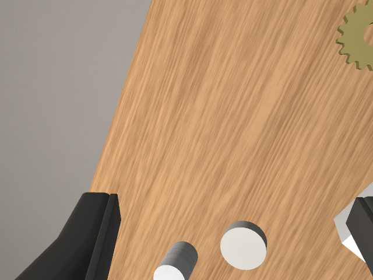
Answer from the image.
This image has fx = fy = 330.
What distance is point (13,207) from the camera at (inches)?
53.0 in
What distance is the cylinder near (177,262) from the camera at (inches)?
9.0 in
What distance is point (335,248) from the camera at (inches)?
8.8 in
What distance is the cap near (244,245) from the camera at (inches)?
9.0 in
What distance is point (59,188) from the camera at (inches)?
49.7 in
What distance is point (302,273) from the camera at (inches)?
9.2 in
